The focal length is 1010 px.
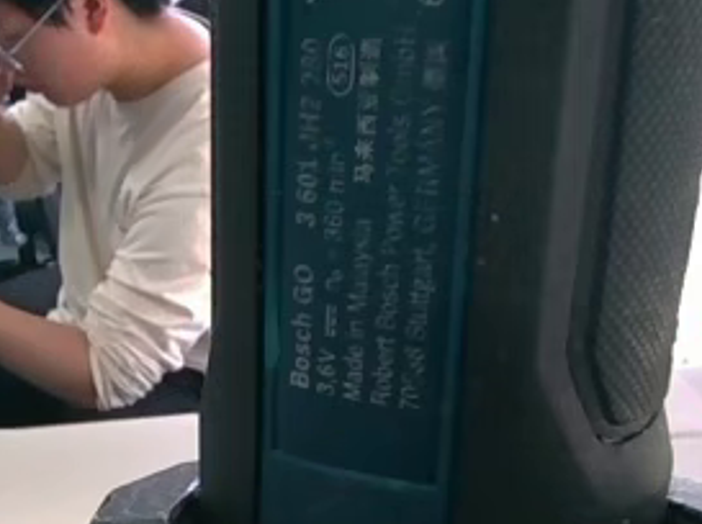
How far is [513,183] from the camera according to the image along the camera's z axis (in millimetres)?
63

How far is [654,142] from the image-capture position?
0.215 ft

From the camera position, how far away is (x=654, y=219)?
67 millimetres

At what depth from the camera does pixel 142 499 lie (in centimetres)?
8.0

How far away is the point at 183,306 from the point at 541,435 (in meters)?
1.027

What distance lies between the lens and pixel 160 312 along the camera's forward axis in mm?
1069

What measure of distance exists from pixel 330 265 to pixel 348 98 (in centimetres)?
1.0

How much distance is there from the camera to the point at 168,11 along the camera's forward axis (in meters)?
1.067

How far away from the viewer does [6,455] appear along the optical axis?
2.015 feet

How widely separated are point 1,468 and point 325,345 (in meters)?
0.577

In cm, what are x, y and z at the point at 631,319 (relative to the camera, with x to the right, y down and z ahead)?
(1.9, 0.4, 6.7)

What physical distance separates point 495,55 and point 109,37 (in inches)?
39.86

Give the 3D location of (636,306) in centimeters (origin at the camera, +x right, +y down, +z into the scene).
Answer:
(1.9, 0.3, 6.7)

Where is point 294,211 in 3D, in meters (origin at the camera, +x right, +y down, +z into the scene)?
(-0.004, -0.003, 0.067)

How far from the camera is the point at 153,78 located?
1.064 m

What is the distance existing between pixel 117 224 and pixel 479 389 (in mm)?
1106

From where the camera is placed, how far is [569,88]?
63 mm
